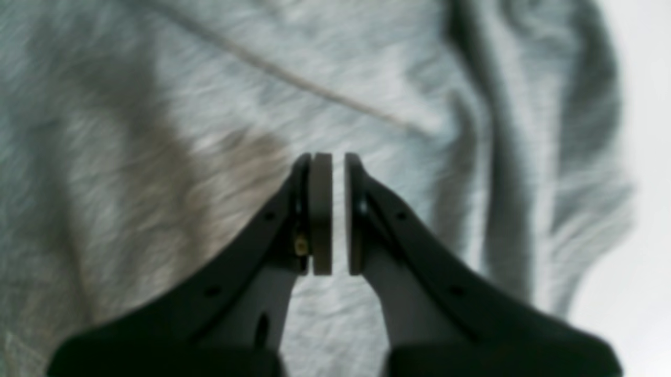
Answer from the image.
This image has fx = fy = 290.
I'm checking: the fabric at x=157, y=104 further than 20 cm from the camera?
Nope
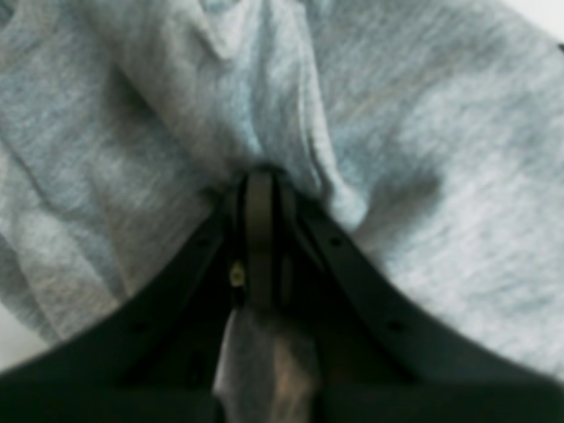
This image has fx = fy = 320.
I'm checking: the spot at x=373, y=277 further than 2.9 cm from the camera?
Yep
